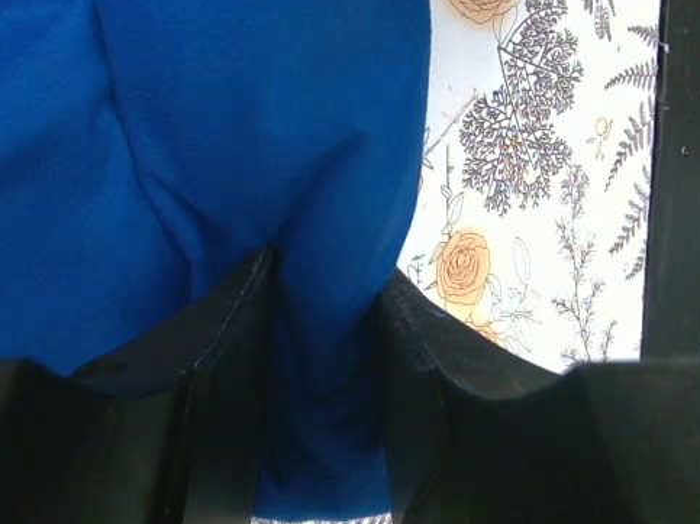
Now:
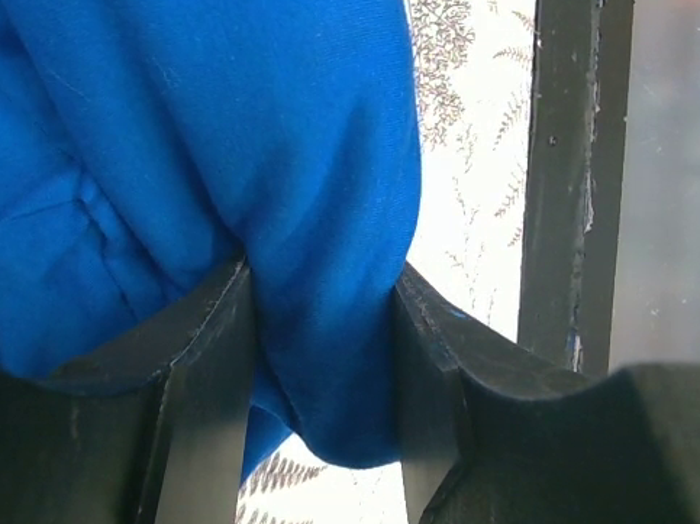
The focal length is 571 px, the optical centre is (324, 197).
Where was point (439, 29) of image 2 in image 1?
[538, 78]
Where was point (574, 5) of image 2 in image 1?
out of view
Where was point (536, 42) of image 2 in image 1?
[663, 50]
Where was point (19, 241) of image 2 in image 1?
hidden
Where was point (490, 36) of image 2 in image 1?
[602, 66]
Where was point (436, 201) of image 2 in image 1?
[541, 254]
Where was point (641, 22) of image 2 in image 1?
out of view
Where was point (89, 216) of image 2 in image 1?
hidden
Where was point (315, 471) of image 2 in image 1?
hidden
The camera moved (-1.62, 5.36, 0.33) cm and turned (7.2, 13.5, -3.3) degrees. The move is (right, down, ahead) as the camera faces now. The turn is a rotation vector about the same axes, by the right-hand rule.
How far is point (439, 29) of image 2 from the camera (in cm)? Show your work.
Match in image 1: (538, 78)
Lens distortion: small
Corrected for the turn = (538, 78) rotated by (-7.2, -13.5, 3.3) degrees = (396, 164)
Shift in y = 164 − 29 = 135 px
Pixels from centre = 164 − 197 = -33 px
Depth = (focal length × move down − pixels from centre × move ahead) ÷ shift = (571 × 5.36 − (-33) × 0.33) ÷ 135 = (3060.56 − (-10.89)) ÷ 135 = 3071.45 ÷ 135 = 22.8 cm
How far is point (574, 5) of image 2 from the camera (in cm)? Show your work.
Match in image 1: out of view, so can't triangulate
Estimated depth ≈ 31.1 cm
